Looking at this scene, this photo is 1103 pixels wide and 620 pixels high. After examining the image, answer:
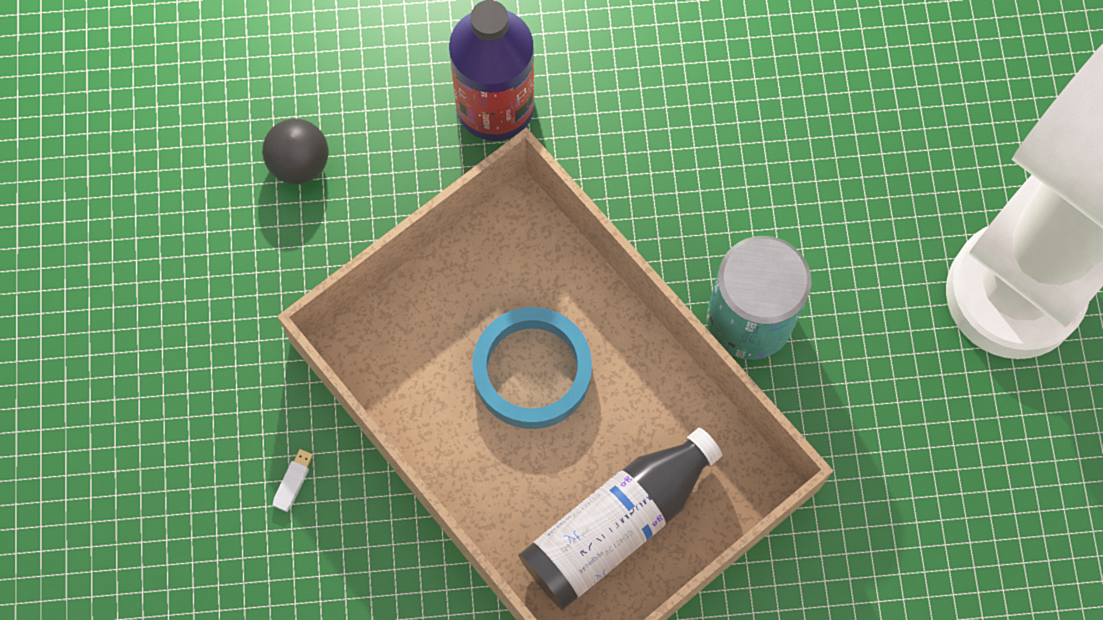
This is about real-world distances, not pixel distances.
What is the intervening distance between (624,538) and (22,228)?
1.931 ft

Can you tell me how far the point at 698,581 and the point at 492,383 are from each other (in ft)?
0.82

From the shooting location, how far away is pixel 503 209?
148.8 centimetres

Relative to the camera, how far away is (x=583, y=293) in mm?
1465

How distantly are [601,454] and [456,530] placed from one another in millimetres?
157

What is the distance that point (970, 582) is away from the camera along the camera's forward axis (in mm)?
1393

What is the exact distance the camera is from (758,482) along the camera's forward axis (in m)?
1.42

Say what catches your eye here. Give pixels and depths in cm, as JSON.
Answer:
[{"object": "can", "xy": [758, 296], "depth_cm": 135.1}]

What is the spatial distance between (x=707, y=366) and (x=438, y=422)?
0.23m

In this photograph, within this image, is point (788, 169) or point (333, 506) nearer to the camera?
point (333, 506)

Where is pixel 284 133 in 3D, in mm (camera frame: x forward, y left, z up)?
(1452, 226, 150)

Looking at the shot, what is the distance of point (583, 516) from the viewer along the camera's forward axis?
1353 mm

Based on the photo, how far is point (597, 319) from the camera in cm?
145.7

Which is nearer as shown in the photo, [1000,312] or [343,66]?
[1000,312]

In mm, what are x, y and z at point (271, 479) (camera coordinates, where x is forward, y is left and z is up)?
(1417, 232, -140)

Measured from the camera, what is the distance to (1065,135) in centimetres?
90.9

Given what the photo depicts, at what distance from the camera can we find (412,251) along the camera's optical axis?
1.46m
